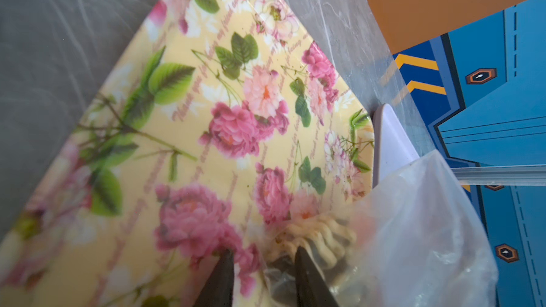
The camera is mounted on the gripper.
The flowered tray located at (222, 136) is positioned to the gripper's left.
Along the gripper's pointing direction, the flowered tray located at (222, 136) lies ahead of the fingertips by 3.6 centimetres.
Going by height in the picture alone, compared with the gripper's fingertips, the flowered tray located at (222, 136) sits higher.
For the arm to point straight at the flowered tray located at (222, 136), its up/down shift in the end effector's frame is 4.2 centimetres up.
